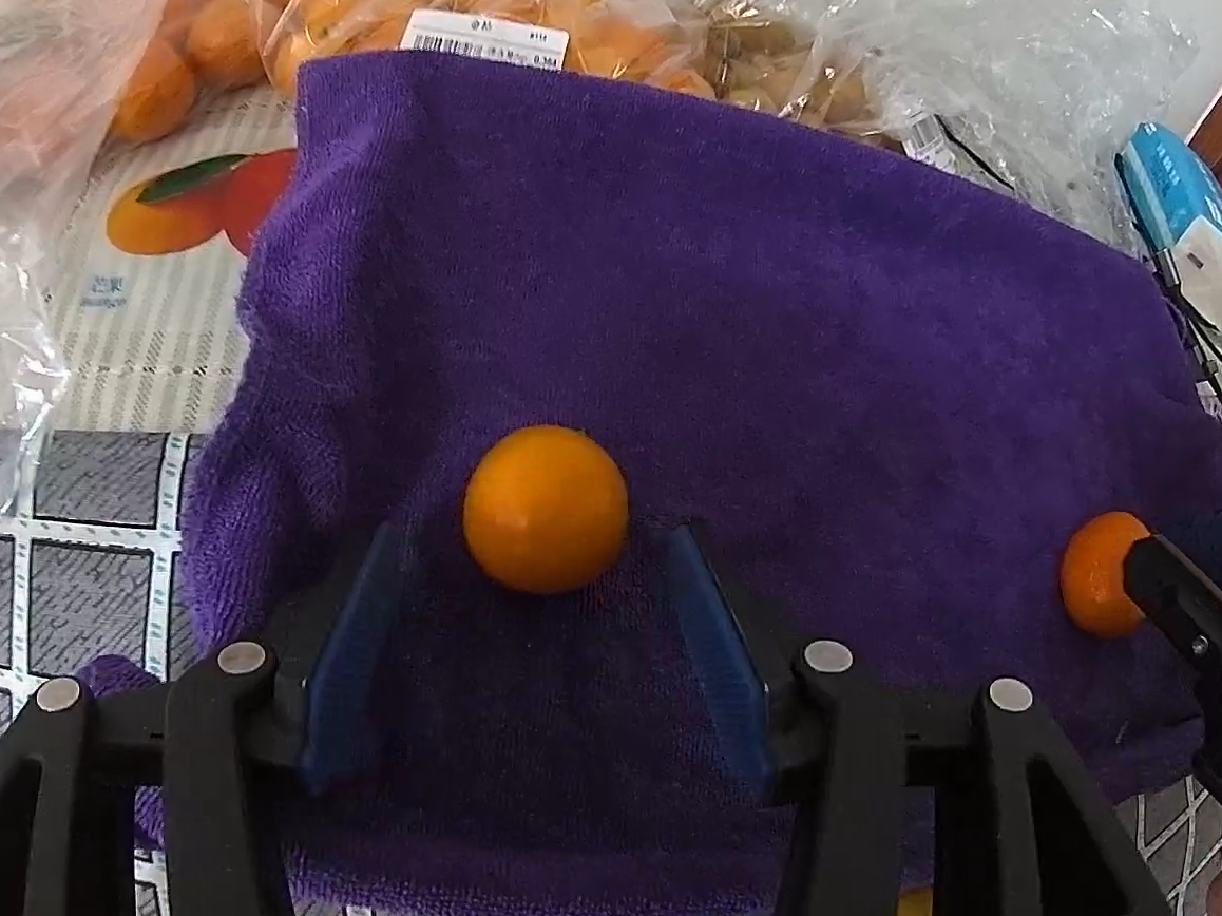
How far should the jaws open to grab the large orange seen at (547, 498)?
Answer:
roughly 3.3 cm
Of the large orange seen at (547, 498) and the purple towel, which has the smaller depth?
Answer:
The large orange sits closer.
